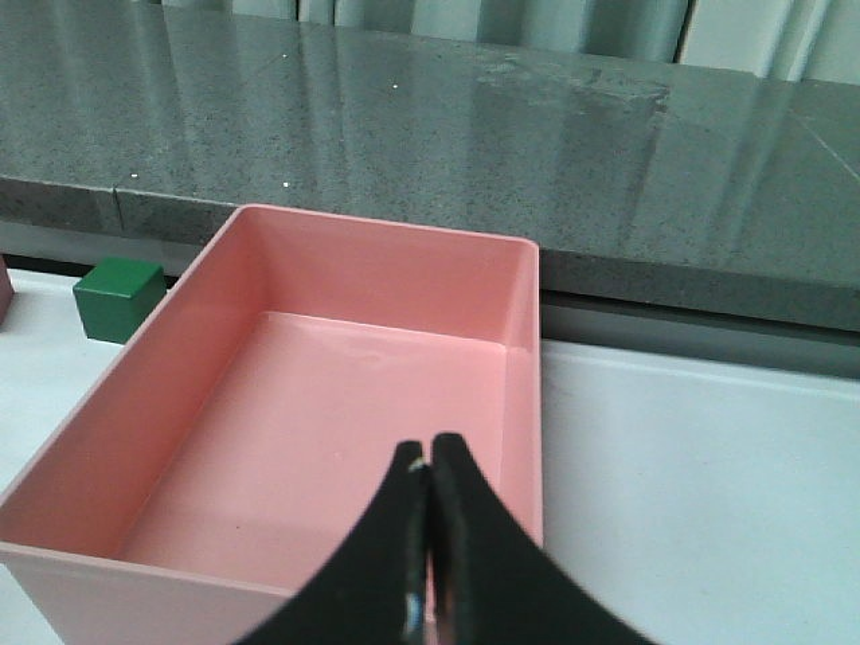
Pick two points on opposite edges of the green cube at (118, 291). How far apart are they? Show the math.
Real size ≈ 6.8 cm
Opposite edges: (85, 331), (142, 263)
Size in the image = √((142 - 85)² + (331 - 263)²) = 89 px
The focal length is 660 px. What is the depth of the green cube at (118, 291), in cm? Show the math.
Depth = focal length × real size / size in the image = 660 × 6.8 / 89 = 50.4 cm
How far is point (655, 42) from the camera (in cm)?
105.1
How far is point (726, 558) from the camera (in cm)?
40.7
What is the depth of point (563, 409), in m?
0.505
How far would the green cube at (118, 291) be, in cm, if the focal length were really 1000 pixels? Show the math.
Depth = focal length × real size / size in the image = 1000 × 6.8 / 89 = 76.4 cm
